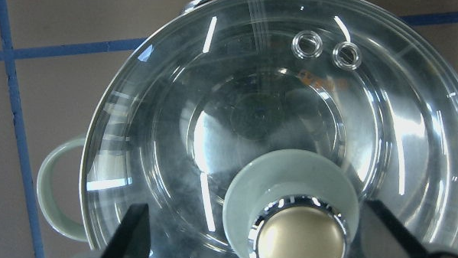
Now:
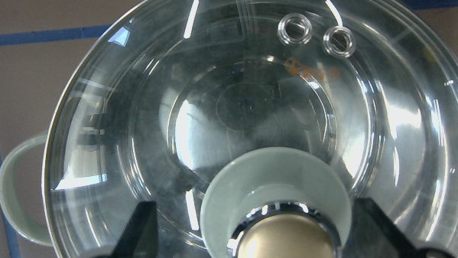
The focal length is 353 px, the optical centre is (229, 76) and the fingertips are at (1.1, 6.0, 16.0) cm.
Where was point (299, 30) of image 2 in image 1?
[311, 45]
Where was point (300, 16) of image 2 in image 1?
[311, 33]
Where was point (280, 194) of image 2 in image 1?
[294, 190]
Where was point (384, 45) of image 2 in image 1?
[389, 59]
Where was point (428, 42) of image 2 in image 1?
[429, 57]
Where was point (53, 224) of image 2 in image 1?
[89, 221]
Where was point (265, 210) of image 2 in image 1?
[282, 203]
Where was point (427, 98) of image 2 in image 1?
[430, 109]
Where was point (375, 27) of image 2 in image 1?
[381, 42]
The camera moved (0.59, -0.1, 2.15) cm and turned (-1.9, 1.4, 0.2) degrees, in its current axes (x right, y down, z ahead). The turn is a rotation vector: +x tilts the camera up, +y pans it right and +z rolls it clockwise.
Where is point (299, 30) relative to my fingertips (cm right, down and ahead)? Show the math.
Match in image 1: (311, 45)
Lens distortion: small
With the camera's turn undone = (311, 45) rotated by (1.9, -1.4, -0.2) degrees = (302, 33)
Shift in x = 302 - 299 = 3 px, too small to triangulate
Estimated depth ≈ 21.6 cm
Right of the camera = (x - centre x) * depth / focal length = (299 - 229) * 21.6 / 353 = 4.3 cm
Down from the camera = (y - centre y) * depth / focal length = (30 - 76) * 21.6 / 353 = -2.8 cm
Offset = (right, down, depth) - fingertips = (4.3, -2.8, 21.6) - (1.1, 6.0, 16.0) = (3.2, -8.8, 5.6) cm
Between the fingers? no
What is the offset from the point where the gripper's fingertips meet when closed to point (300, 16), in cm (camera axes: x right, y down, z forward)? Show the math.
Match in image 1: (311, 33)
Lens distortion: small
With the camera's turn undone = (311, 33) rotated by (1.9, -1.4, -0.2) degrees = (302, 21)
Shift in y = 21 - 16 = 5 px, too small to triangulate
Estimated depth ≈ 20.3 cm
Right of the camera = (x - centre x) * depth / focal length = (300 - 229) * 20.3 / 353 = 4.1 cm
Down from the camera = (y - centre y) * depth / focal length = (16 - 76) * 20.3 / 353 = -3.5 cm
Offset = (right, down, depth) - fingertips = (4.1, -3.5, 20.3) - (1.1, 6.0, 16.0) = (3.0, -9.5, 4.3) cm
Between the fingers? no
